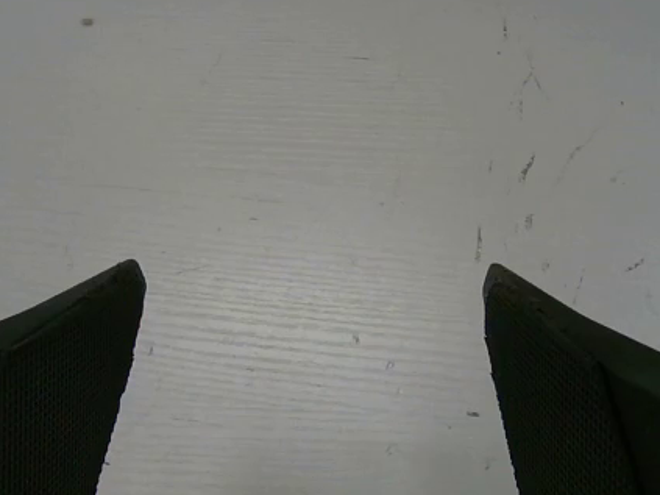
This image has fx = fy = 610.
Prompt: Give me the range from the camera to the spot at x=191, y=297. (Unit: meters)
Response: 0.255 m

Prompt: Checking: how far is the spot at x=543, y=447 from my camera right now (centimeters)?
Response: 10.6 cm

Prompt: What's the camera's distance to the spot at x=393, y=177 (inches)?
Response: 10.7 in

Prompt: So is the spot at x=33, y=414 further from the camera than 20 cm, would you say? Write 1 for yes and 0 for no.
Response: 0

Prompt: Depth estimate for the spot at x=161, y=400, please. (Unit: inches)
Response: 9.4 in

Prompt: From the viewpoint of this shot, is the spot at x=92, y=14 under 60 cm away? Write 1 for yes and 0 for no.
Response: 1

